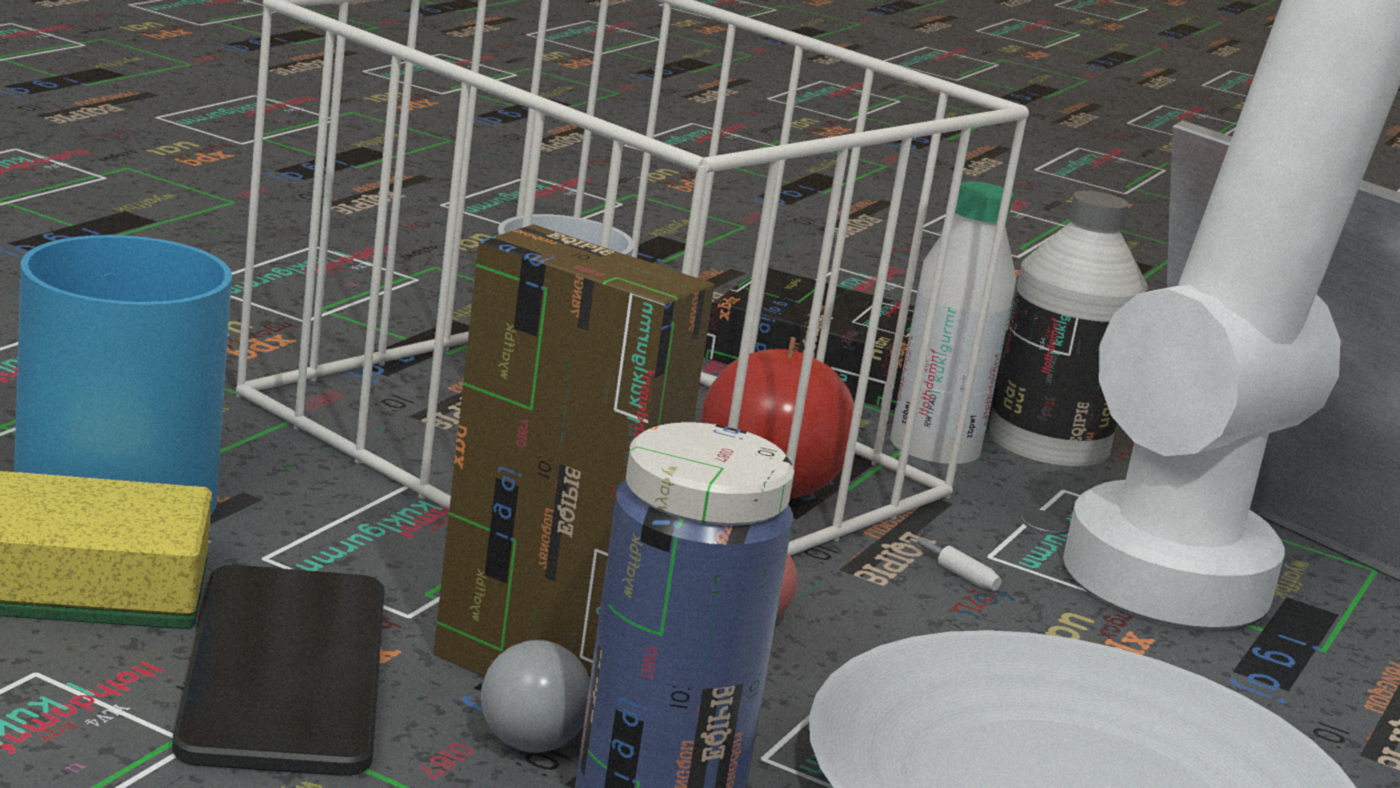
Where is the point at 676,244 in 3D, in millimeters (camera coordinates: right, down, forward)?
(-16, -101, 1484)

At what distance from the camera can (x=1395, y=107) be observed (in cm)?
227.0

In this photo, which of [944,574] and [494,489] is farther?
[944,574]

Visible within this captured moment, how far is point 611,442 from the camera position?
2.743 feet

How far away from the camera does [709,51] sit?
2.055 m

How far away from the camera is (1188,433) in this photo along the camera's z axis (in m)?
1.007

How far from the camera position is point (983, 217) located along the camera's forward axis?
1.147m

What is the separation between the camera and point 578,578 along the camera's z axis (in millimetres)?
861

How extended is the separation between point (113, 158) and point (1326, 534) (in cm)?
83.0

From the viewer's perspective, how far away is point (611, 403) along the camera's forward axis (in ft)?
2.729

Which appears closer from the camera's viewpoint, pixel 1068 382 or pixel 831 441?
pixel 831 441

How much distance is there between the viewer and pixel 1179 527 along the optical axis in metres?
1.039

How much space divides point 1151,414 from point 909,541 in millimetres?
140

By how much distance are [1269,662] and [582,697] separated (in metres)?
0.357

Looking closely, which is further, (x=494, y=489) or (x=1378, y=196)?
(x=1378, y=196)

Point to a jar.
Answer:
(687, 610)

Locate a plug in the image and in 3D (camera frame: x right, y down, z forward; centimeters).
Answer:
(963, 566), at (12.6, 8.2, 104.9)

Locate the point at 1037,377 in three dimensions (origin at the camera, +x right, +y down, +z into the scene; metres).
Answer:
(0.184, -0.009, 1.197)

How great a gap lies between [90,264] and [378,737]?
29.1cm
